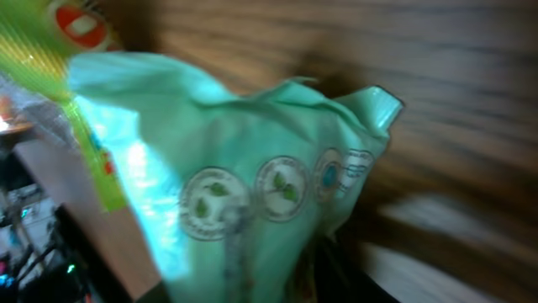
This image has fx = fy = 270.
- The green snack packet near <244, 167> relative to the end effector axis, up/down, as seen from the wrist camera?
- Up by 1.7 inches.
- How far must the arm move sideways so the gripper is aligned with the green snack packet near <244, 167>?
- Left by 0.2 inches.
